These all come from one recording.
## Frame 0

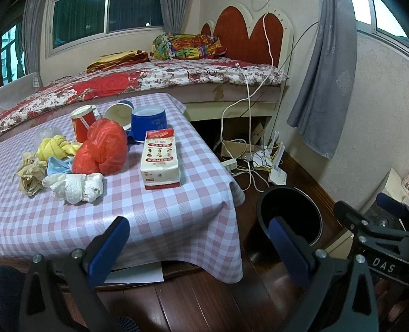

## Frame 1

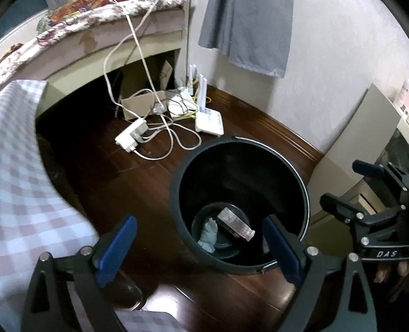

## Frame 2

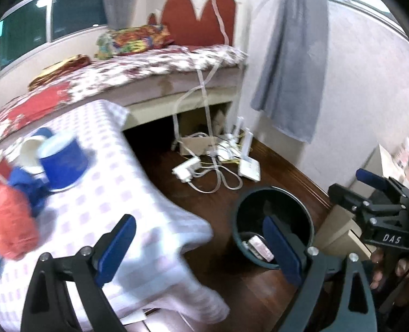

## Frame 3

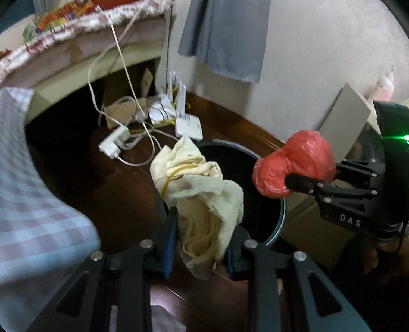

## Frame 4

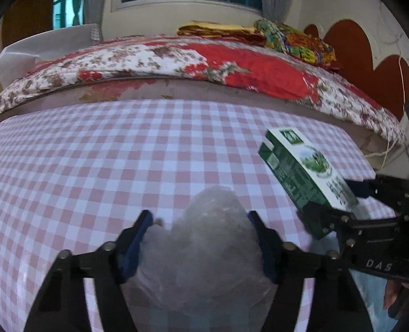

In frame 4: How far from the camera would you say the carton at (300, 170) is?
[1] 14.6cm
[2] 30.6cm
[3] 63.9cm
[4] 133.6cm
1
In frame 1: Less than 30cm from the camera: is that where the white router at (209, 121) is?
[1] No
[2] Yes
1
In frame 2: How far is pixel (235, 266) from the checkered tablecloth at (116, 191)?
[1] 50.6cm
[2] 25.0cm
1
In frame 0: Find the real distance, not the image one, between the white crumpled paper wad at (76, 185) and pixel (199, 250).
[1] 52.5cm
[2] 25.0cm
2
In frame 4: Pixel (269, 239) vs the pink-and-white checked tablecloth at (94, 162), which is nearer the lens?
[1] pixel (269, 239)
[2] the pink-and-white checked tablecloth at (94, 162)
1
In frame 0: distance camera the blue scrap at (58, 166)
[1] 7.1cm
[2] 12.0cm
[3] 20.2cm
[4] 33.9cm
3
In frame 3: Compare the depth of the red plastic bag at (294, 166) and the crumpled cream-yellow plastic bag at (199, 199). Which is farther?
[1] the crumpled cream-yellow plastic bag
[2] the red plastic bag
2
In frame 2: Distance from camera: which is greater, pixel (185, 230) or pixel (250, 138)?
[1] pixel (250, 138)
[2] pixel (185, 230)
1
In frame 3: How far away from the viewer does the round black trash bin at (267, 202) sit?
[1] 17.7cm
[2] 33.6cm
2
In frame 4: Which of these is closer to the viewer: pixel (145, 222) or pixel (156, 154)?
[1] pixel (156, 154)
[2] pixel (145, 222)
2
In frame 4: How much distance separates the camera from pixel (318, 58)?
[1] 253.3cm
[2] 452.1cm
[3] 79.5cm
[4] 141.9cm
3
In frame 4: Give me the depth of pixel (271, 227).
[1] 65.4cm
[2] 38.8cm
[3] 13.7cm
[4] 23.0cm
3
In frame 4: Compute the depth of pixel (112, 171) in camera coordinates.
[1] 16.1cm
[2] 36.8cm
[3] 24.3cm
1
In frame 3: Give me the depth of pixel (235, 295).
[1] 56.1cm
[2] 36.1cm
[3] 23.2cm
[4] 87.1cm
2
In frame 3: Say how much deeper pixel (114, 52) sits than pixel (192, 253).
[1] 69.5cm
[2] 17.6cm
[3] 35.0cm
3
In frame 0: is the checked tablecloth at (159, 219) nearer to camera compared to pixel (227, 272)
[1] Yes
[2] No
1
